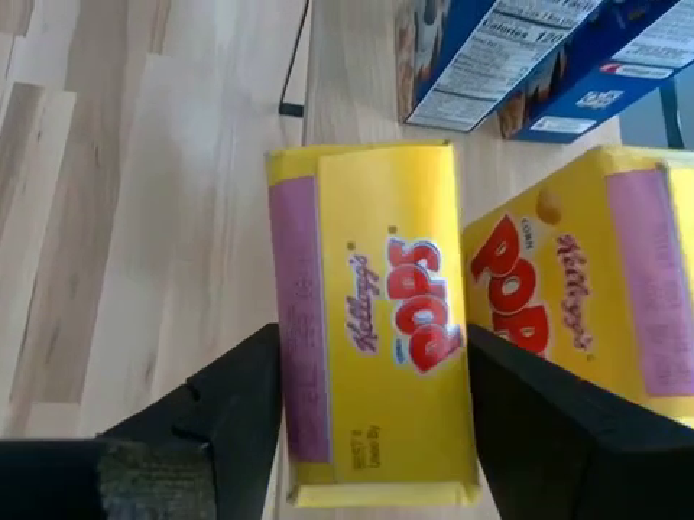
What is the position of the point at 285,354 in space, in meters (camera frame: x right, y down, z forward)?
(-0.012, 0.019, 0.094)

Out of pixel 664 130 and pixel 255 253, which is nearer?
pixel 255 253

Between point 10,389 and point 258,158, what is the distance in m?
0.241

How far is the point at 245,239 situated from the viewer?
1.196 feet

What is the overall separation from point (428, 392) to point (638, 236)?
0.068 m

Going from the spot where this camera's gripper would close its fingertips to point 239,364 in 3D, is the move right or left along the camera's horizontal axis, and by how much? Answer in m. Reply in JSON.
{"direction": "left", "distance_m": 0.025}

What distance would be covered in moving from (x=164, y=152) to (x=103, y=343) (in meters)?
0.152

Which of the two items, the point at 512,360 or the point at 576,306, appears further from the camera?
the point at 576,306

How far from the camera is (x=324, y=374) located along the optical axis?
0.089 meters

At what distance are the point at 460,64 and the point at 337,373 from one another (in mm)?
162

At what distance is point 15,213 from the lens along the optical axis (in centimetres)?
32.2

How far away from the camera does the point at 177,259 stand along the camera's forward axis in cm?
34.6

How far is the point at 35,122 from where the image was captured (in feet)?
1.116

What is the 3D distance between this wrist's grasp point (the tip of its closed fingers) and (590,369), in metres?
0.054

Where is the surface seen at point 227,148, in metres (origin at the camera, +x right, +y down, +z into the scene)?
(-0.098, -0.091, 0.378)

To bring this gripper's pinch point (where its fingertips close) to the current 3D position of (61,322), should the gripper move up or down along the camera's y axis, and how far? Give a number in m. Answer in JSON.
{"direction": "down", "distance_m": 0.025}

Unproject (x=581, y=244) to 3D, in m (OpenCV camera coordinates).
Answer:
(0.060, -0.004, 0.121)

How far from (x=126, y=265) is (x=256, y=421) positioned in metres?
0.295

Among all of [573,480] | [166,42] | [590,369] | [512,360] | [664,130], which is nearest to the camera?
[573,480]

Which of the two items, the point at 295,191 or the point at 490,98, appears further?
the point at 490,98

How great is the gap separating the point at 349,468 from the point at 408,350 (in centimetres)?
2.5

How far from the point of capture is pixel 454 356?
0.090 meters

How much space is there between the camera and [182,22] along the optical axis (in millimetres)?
394

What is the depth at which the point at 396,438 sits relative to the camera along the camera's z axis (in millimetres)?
87

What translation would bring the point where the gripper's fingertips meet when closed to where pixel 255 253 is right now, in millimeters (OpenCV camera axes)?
(-78, -24, 255)

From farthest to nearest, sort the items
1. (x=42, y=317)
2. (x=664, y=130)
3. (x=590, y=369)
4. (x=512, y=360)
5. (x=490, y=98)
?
(x=664, y=130), (x=42, y=317), (x=490, y=98), (x=590, y=369), (x=512, y=360)

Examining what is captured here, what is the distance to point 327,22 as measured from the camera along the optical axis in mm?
256
